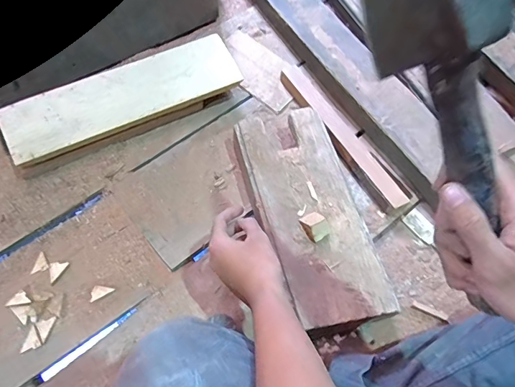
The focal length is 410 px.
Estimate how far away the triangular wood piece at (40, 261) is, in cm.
61.0
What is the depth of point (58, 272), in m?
0.596
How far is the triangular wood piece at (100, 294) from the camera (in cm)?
59.2
